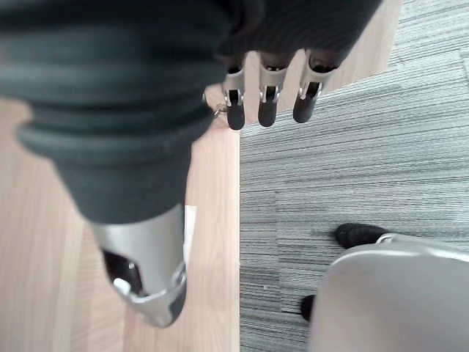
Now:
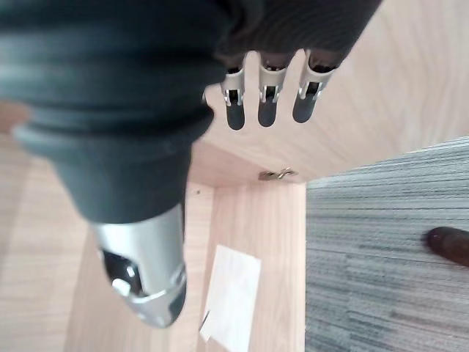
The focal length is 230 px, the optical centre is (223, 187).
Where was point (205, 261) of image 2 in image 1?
hidden
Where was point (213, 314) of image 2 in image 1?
hidden
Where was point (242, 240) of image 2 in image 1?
hidden
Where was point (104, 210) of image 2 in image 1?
on the gripper
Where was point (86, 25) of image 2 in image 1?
on the gripper
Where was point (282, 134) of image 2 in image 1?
hidden
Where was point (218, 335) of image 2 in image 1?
hidden
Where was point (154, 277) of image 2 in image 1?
on the gripper
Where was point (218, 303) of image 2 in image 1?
hidden
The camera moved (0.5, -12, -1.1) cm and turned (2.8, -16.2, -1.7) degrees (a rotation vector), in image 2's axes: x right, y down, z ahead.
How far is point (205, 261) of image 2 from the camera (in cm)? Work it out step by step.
Match in image 1: hidden, so can't triangulate
Depth by eye ~ 66.0 cm
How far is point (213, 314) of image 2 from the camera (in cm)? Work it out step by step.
Match in image 1: hidden, so can't triangulate
Depth by eye ~ 59.0 cm
